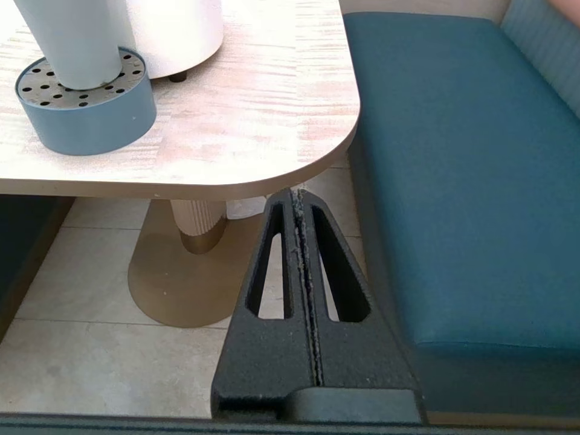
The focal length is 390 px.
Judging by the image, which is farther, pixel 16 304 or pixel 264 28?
pixel 16 304

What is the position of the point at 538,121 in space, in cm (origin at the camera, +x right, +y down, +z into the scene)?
(55.6, -21.5, 92.1)

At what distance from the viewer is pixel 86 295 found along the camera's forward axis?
41.72 inches

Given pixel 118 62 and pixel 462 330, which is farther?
pixel 462 330

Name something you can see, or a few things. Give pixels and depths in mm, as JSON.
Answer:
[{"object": "drip tray", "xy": [86, 109], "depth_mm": 322}, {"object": "cup", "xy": [75, 39], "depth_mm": 314}]

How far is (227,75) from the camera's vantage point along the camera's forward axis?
1.483 ft

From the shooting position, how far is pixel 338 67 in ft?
1.52

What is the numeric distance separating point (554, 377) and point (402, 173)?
1.386 feet

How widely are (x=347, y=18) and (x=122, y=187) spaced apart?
1175 millimetres

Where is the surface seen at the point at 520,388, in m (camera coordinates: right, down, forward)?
(0.392, 0.293, 0.695)

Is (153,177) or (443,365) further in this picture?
(443,365)

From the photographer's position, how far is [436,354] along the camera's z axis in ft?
1.97

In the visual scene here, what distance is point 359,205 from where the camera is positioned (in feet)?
3.27

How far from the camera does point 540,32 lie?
3.819ft

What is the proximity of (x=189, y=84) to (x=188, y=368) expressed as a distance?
74.3 cm

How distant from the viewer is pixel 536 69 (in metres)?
1.11

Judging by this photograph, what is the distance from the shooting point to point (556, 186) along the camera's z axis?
2.555 feet

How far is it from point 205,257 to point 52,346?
464mm
